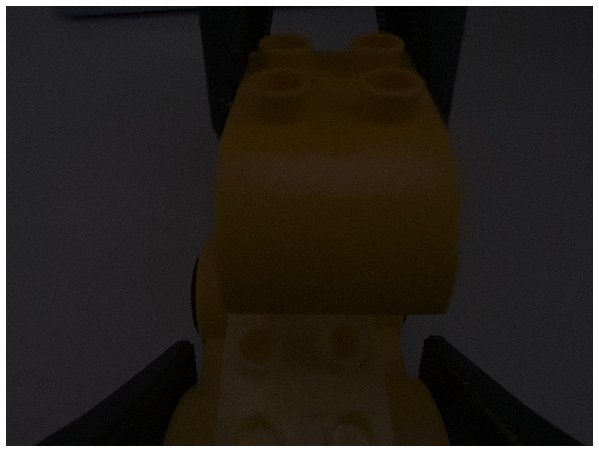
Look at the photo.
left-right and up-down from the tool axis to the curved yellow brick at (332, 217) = 0.1 inches to the right, 2.1 inches up
